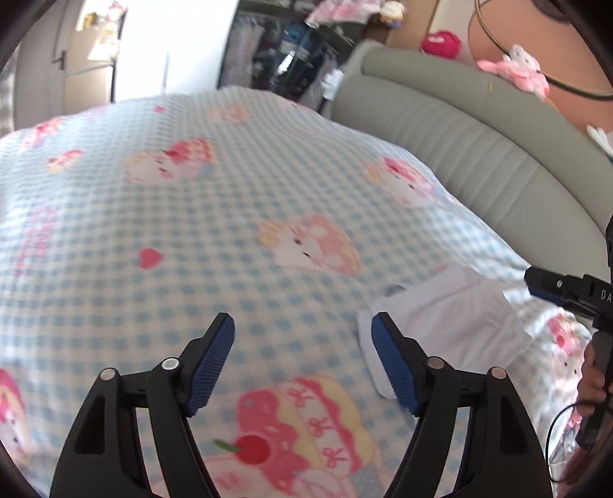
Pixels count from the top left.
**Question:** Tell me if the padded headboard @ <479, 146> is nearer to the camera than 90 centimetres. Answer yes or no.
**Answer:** yes

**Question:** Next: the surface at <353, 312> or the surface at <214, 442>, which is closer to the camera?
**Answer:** surface at <214, 442>

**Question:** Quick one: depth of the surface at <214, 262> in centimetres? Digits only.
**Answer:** 29.2

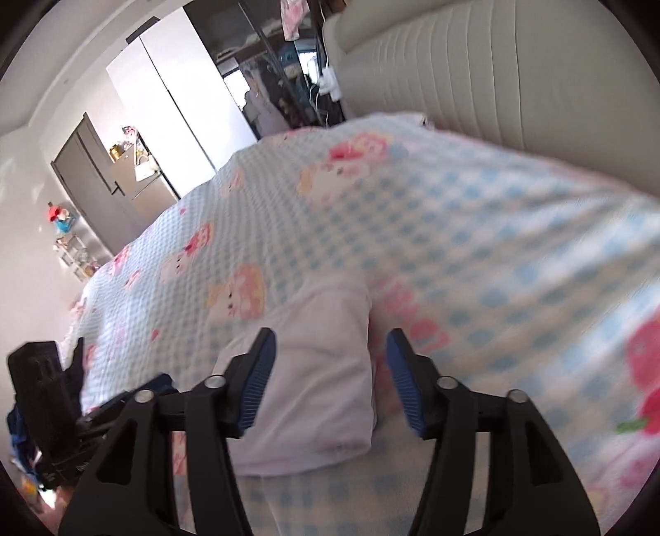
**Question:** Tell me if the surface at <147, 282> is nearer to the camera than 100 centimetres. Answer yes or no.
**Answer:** yes

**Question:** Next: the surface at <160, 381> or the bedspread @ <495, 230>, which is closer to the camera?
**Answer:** surface at <160, 381>

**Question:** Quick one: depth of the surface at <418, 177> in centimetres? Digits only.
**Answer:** 27.5

